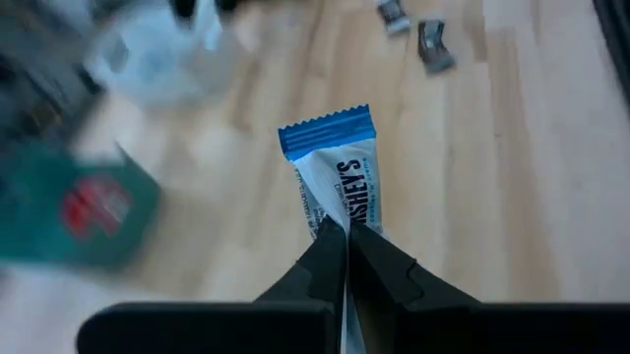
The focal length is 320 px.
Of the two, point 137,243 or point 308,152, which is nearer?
point 308,152

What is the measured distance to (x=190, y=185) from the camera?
38.4 cm

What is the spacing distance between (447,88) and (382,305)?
1.016ft

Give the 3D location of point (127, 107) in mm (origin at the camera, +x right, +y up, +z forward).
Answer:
(-311, 118, 516)

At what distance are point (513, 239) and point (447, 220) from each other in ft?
0.160

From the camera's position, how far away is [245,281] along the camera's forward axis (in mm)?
299

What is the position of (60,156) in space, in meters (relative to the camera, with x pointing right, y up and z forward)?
(-0.342, 0.031, 0.419)

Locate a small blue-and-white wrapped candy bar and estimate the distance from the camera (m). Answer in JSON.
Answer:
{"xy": [338, 177], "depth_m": 0.105}

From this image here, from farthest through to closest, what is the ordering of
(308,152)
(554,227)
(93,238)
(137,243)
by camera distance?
(137,243) → (93,238) → (554,227) → (308,152)

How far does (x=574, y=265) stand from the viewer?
8.68 inches

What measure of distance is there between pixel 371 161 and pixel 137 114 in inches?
19.86

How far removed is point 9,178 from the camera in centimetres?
40.2

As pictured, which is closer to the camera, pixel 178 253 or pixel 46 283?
pixel 178 253

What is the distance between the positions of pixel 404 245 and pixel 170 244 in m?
0.250

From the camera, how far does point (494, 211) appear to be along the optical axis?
255mm

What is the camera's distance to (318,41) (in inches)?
17.02

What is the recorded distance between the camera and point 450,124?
0.305m

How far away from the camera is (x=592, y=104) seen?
10.58 inches
